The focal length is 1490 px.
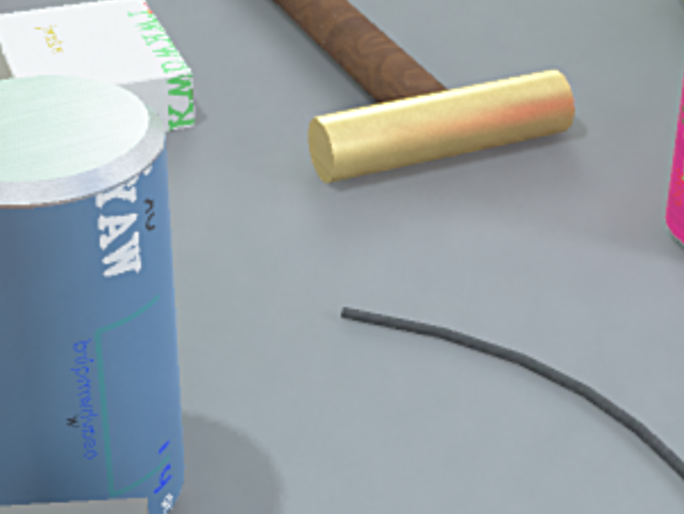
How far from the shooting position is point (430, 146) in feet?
1.961

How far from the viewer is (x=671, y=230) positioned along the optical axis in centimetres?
55.8

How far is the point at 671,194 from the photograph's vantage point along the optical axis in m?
0.555

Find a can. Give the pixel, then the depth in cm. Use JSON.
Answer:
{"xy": [51, 294], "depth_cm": 36.7}

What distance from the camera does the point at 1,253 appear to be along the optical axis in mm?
360

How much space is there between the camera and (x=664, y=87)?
67.2 centimetres

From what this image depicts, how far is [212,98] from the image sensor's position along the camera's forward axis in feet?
2.163

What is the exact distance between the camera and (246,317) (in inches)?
20.42
